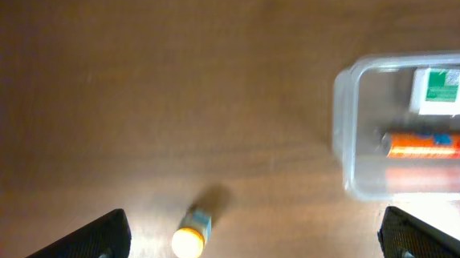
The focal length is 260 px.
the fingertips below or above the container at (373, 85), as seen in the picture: Below
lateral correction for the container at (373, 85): Right
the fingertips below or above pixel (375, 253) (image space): Above
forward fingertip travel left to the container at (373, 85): 0.244 m
